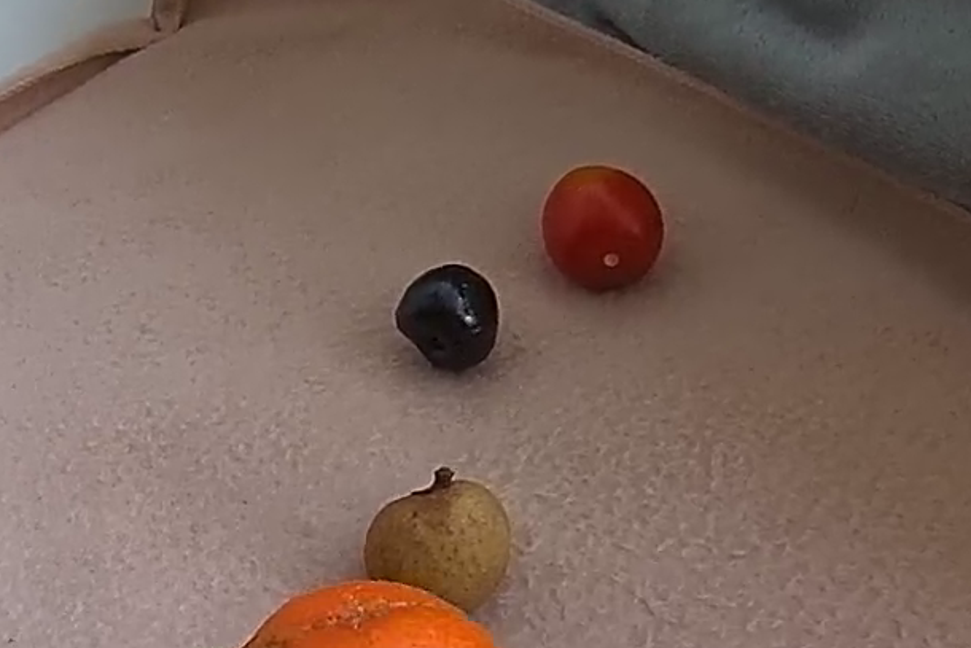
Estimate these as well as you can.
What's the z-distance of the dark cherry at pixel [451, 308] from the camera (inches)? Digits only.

8.9

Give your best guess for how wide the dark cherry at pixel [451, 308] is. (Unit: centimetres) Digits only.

2.4

